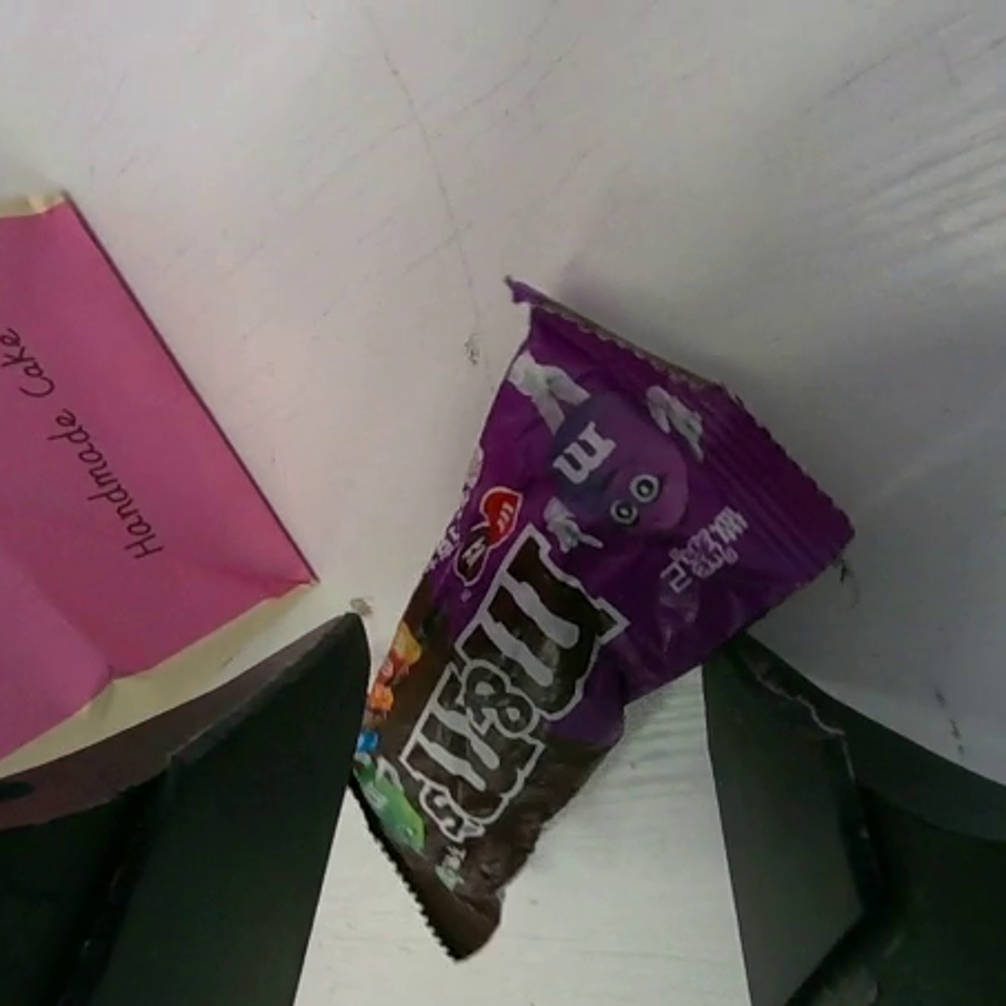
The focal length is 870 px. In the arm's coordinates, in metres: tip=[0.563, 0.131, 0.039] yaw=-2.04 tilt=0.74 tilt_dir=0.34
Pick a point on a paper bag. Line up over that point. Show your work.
Paper bag: pixel (74, 554)
Spot straight below the gripper: (534, 642)
Gap right in the image ≈ -0.095 m
Gap up in the image ≈ 0.002 m
Image right, in the arm's axes = (cos(yaw), sin(yaw)) = (cos(-2.04), sin(-2.04)) = (-0.452, -0.892)
Image up, in the arm's axes = (-sin(yaw), cos(yaw)) = (0.892, -0.452)
Move = gap right · image right + gap up · image up = -0.095 · (-0.452, -0.892) + 0.002 · (0.892, -0.452) = (0.045, 0.084) m
New position = tip + move = (0.563, 0.131) + (0.045, 0.084) = (0.608, 0.215) m
Length of the move = √(0.045² + 0.084²) = 0.095 m
Already lined up (within 0.02 m)? 0.095 ≥ 0.02, so no
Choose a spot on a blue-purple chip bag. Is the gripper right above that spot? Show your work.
Blue-purple chip bag: pixel (638, 520)
Spot straight below the gripper: (534, 642)
Gap right in the image ≈ 0.024 m
Gap up in the image ≈ 0.030 m
Image right, in the arm's axes = (cos(yaw), sin(yaw)) = (cos(-2.04), sin(-2.04)) = (-0.452, -0.892)
Image up, in the arm's axes = (-sin(yaw), cos(yaw)) = (0.892, -0.452)
Move = gap right · image right + gap up · image up = 0.024 · (-0.452, -0.892) + 0.030 · (0.892, -0.452) = (0.016, -0.035) m
New position = tip + move = (0.563, 0.131) + (0.016, -0.035) = (0.579, 0.096) m
Length of the move = √(0.016² + (-0.035)²) = 0.038 m
Lined up (within 0.02 m)? 0.038 ≥ 0.02, so no
